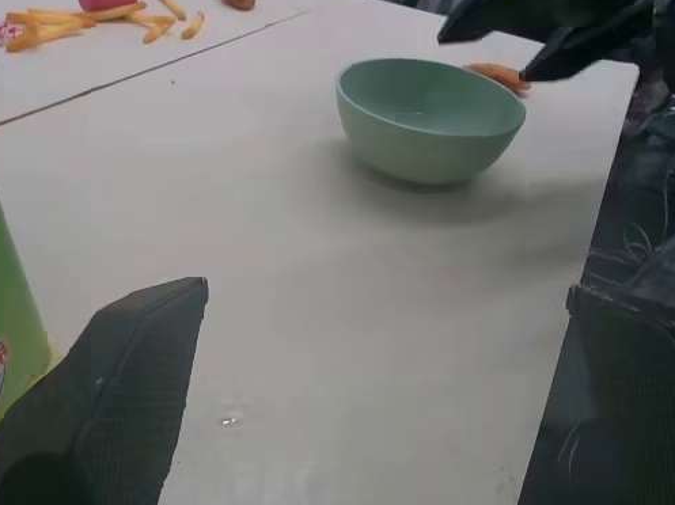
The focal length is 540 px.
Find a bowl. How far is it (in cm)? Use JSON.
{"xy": [429, 117], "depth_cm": 41.3}
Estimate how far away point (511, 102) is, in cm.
38.3
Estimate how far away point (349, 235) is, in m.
0.307
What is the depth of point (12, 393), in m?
0.157
